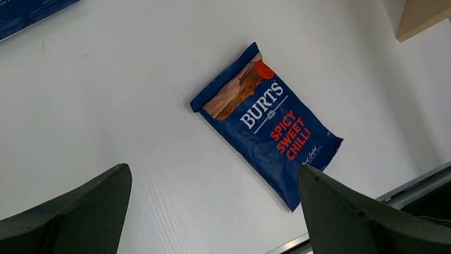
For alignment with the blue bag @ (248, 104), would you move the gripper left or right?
right
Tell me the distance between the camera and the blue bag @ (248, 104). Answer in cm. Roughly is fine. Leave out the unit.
41
